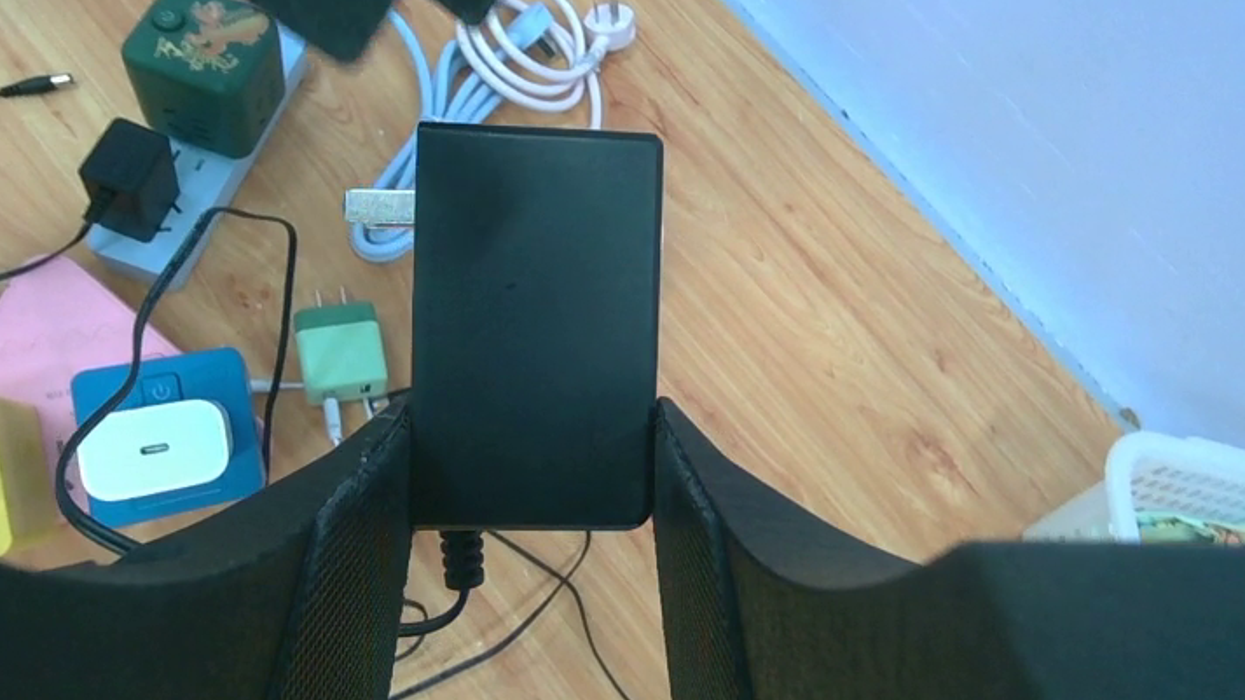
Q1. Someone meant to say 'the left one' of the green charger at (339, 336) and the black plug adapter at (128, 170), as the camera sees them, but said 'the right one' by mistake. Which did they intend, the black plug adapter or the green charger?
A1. The black plug adapter.

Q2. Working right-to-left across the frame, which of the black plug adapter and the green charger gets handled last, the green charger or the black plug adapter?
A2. The black plug adapter.

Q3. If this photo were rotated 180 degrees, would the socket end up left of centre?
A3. No.

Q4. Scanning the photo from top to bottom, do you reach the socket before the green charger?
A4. Yes.

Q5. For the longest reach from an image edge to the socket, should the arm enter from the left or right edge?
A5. Right.

